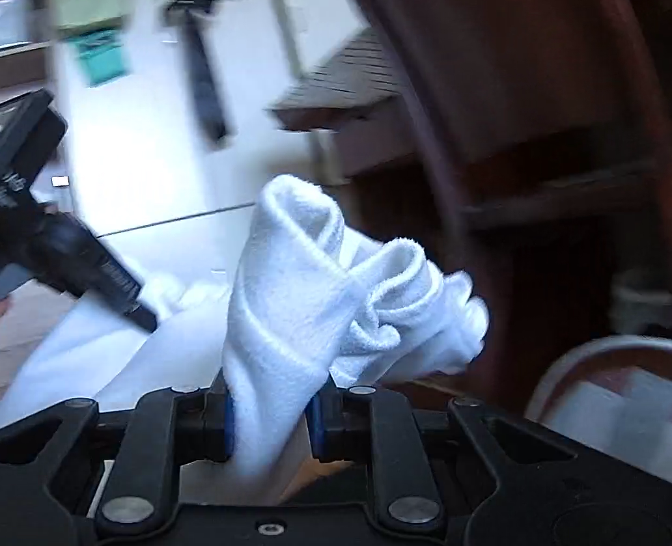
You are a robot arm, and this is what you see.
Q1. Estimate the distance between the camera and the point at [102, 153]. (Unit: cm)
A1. 132

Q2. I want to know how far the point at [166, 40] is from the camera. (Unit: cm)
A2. 139

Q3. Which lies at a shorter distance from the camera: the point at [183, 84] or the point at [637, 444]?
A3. point at [637, 444]

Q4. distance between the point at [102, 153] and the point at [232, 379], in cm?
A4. 144

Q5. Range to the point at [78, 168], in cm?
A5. 128

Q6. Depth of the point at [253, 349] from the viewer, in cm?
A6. 11

